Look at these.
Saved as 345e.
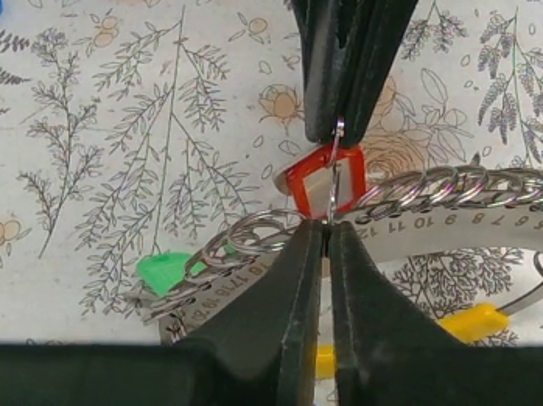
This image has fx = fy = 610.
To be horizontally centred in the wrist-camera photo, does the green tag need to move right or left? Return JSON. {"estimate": "right"}
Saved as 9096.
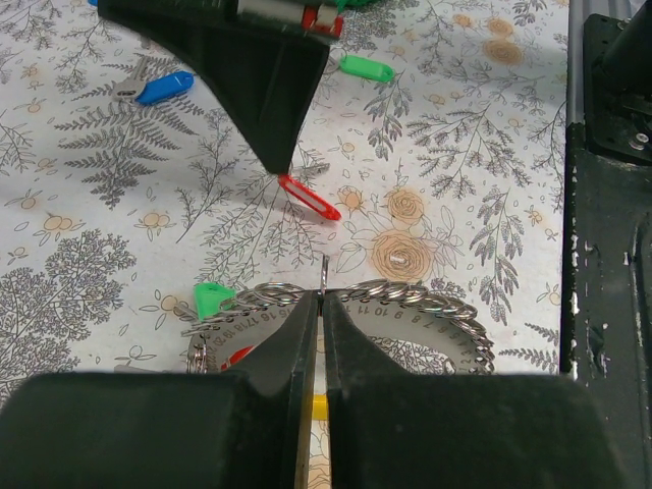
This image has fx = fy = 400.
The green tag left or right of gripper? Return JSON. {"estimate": "left"}
